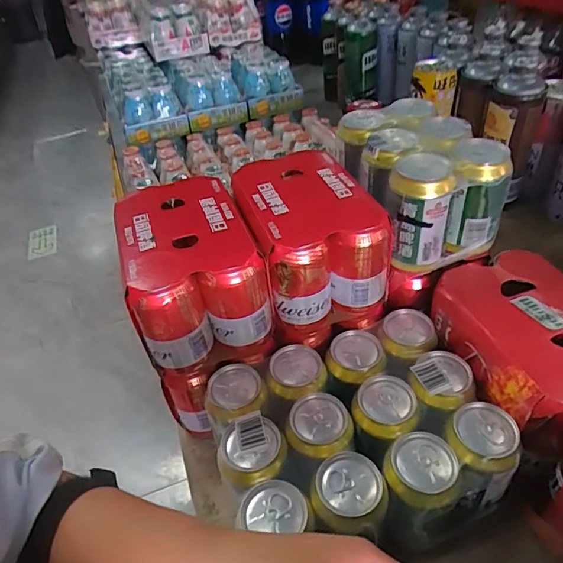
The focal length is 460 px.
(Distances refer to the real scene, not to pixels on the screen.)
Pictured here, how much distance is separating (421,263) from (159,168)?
23.75 inches

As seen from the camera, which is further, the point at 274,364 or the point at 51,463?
the point at 274,364

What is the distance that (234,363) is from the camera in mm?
485

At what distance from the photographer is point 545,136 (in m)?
0.77

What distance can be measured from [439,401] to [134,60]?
1.06 meters

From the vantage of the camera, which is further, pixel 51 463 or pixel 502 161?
pixel 502 161

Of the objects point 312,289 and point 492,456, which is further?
point 312,289

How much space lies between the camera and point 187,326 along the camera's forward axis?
0.43m

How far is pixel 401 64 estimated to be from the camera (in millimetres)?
1084

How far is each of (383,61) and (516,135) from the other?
0.48m

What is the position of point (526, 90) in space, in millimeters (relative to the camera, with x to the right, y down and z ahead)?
(380, -296, 715)

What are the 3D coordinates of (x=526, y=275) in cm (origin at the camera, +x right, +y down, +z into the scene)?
(25.5, -0.6, 48.2)

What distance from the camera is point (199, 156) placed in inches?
36.34

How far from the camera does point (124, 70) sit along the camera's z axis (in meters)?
1.08

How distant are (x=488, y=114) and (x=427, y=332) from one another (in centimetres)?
44.0

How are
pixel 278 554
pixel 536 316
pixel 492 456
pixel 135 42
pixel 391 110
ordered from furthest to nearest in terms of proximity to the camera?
pixel 135 42, pixel 391 110, pixel 536 316, pixel 492 456, pixel 278 554

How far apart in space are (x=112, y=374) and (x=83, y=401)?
0.18m

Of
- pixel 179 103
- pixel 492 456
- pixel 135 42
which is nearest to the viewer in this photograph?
pixel 492 456

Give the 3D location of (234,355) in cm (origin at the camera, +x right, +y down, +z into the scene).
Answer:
(-4.9, 7.7, 48.4)

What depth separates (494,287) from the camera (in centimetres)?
47.1

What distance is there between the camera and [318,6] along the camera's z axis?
143.4cm

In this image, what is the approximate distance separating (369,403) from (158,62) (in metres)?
0.95

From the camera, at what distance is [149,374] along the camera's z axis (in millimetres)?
1758
